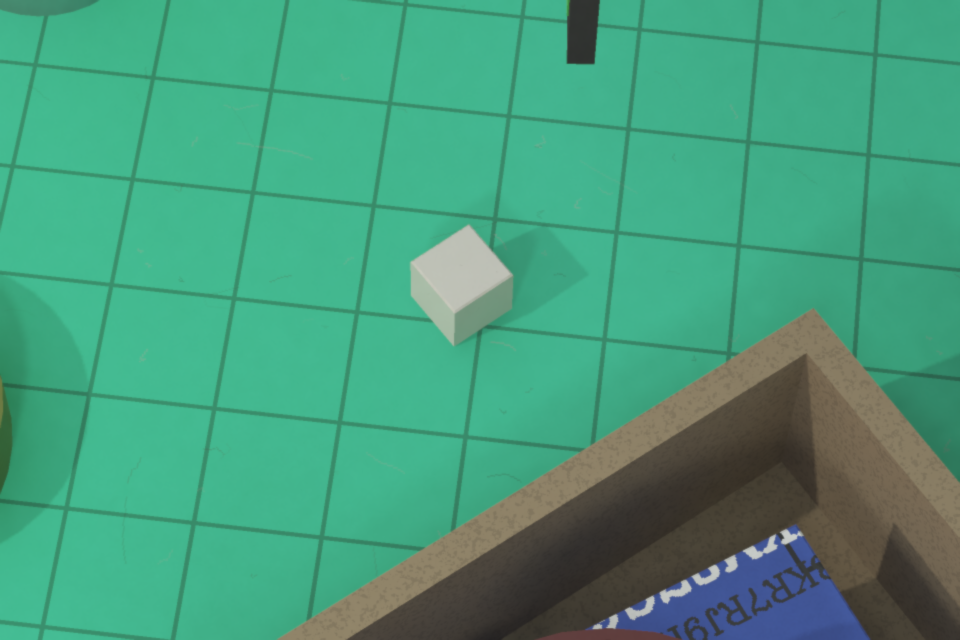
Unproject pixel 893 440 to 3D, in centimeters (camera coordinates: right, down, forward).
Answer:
(11.7, 3.4, 87.8)

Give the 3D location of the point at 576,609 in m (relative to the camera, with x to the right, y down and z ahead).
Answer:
(0.029, 0.087, 0.930)

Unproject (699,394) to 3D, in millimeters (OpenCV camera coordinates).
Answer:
(63, 21, 884)

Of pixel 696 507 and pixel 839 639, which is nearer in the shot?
pixel 839 639

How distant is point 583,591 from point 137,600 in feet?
0.441

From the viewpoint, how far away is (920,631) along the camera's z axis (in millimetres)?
927

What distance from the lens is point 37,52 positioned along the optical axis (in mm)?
1026

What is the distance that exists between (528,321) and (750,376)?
0.370ft

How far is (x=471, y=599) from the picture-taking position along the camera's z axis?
2.895 feet

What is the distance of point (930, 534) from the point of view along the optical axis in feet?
2.891

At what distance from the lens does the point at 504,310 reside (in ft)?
3.211

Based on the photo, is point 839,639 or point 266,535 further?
point 266,535

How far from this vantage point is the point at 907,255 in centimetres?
99.3

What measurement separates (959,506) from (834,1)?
0.768 feet

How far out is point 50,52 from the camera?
102.6cm

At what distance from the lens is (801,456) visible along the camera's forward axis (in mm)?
938

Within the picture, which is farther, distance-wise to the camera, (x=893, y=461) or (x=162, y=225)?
(x=162, y=225)

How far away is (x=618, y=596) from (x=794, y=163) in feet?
0.545

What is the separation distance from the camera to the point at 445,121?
101.5 cm

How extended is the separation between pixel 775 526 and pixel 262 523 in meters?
0.156

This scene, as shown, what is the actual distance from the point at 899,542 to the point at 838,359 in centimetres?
5.9
